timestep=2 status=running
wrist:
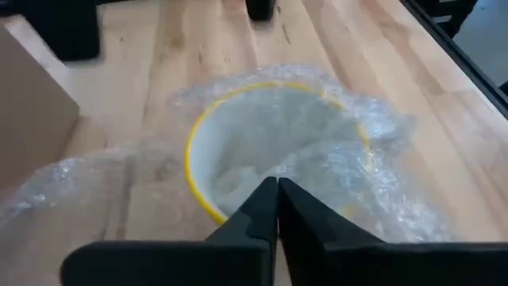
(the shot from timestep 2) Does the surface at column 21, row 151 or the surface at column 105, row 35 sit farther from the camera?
The surface at column 105, row 35
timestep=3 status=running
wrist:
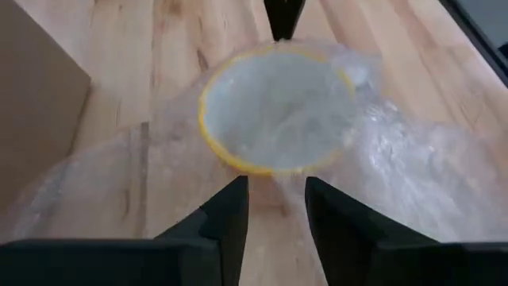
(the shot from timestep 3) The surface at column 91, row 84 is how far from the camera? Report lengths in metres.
0.327 m
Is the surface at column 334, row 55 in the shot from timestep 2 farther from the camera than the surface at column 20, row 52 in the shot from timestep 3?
Yes
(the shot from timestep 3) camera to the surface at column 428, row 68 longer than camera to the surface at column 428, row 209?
Yes
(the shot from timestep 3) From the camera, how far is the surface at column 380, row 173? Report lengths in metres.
0.248 m
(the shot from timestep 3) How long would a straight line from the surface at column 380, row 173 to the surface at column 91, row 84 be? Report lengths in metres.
0.357 m
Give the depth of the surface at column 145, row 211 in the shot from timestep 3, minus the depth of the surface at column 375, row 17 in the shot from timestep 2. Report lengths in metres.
-0.152 m
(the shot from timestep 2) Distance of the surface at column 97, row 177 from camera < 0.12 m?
No
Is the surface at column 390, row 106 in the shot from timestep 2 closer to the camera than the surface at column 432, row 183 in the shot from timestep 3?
No
